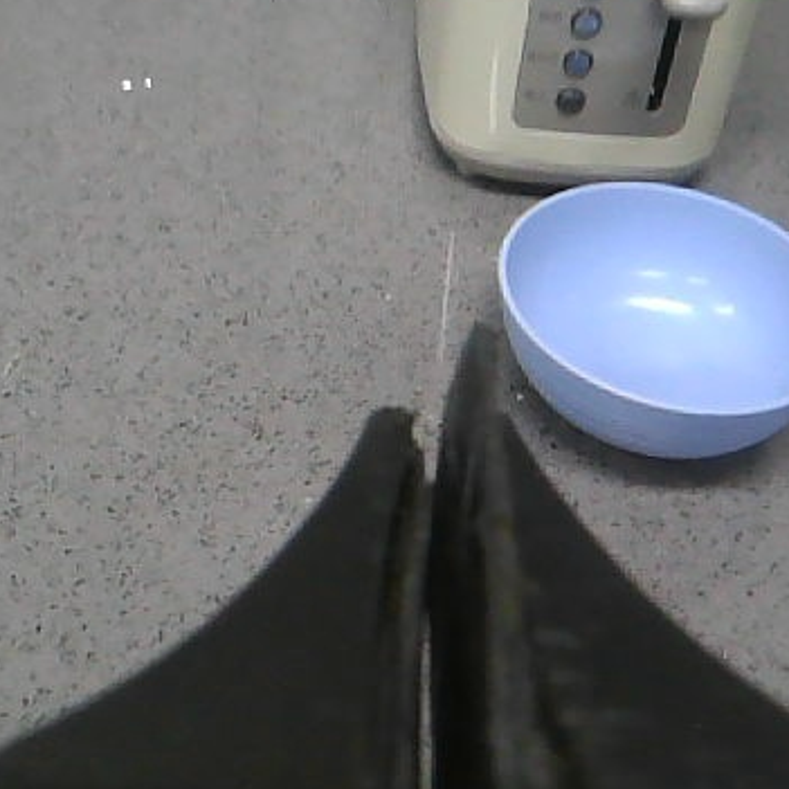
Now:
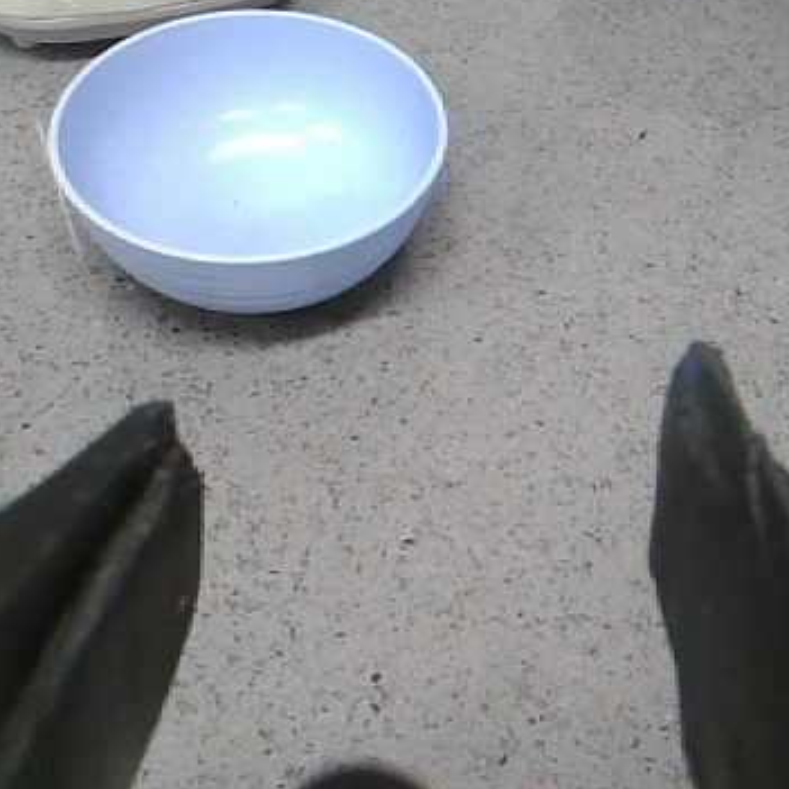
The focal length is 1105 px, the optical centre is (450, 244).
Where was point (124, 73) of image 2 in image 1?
[569, 215]
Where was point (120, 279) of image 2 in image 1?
[514, 388]
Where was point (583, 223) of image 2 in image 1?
out of view
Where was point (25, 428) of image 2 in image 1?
hidden
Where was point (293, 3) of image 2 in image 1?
[697, 188]
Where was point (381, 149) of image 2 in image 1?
[770, 336]
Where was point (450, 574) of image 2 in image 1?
hidden
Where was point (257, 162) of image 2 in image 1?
[650, 319]
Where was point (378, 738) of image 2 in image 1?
out of view
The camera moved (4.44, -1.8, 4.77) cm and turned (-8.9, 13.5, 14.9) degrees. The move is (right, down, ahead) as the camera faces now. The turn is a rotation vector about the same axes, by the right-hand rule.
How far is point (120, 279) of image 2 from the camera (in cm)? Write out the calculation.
Match in image 1: (514, 388)
Lens distortion: small
With the camera's turn undone = (514, 388) rotated by (8.9, -13.5, -14.9) degrees = (267, 230)
Disparity in x = 267 - 120 = 147 px
Pixels from centre = 267 - 450 = -183 px
Depth = (focal length * move right - pixels from centre * move ahead) / disparity = (1105 * 4.44 - (-183) * 4.77) / 147 = (4906.2 - (-872.91)) / 147 = 5779.11 / 147 = 39.3 cm
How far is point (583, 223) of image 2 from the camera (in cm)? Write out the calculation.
Match in image 1: out of view, so can't triangulate
Estimated depth ~ 43.4 cm
